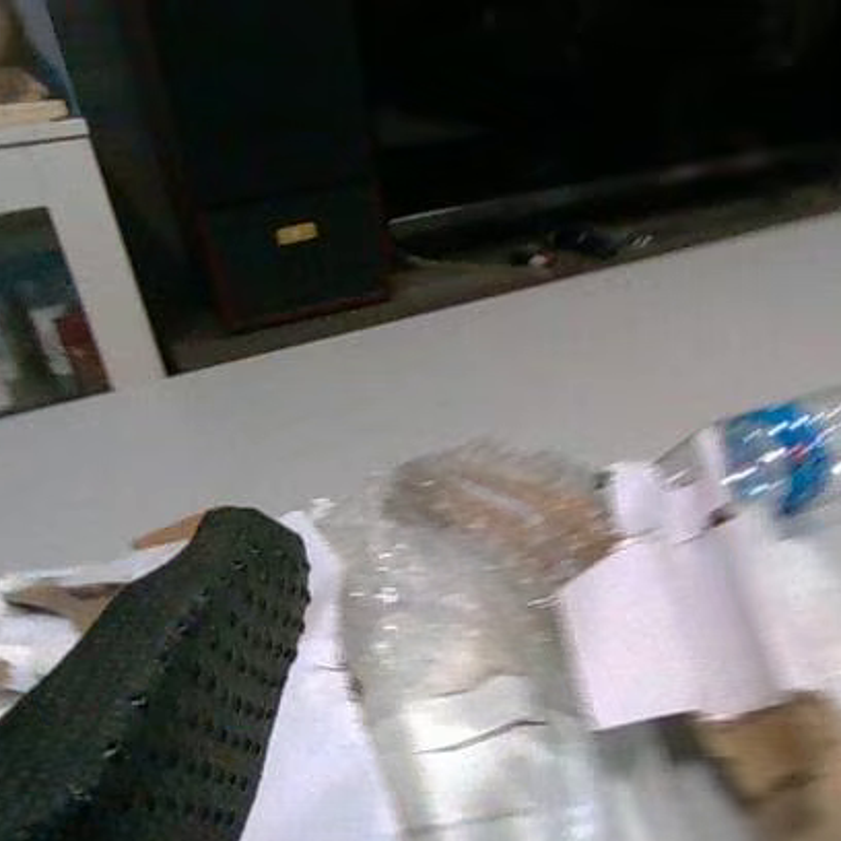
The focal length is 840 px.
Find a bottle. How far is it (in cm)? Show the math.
Pixel: (837, 444)
Edge pixels: (783, 402), (804, 512)
Size in pixels = sqrt((804 - 783)^2 + (512 - 402)^2) = 112 px
True size: about 5.0 cm
Distance = focal length * true size / size in pixels = 840 * 5.0 / 112 = 37.5 cm
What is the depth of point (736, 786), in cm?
24.8
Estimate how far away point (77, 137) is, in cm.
88.7
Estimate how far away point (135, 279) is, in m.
0.98
